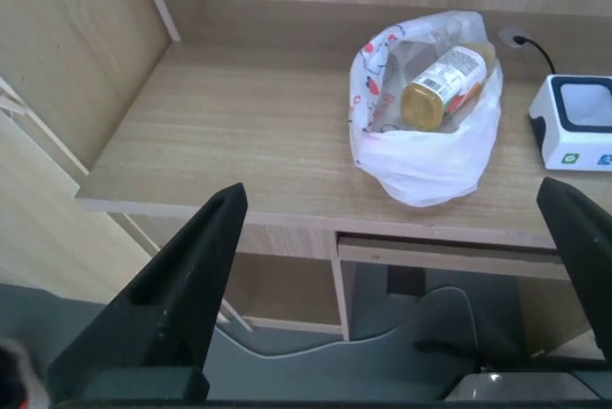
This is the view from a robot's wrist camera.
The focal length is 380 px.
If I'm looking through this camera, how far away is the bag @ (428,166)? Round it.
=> Somewhere near 41 centimetres.
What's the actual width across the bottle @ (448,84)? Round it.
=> I'd estimate 7 centimetres.
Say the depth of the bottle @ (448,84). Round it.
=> 50 centimetres or so.
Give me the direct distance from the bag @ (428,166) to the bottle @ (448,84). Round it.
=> roughly 15 centimetres
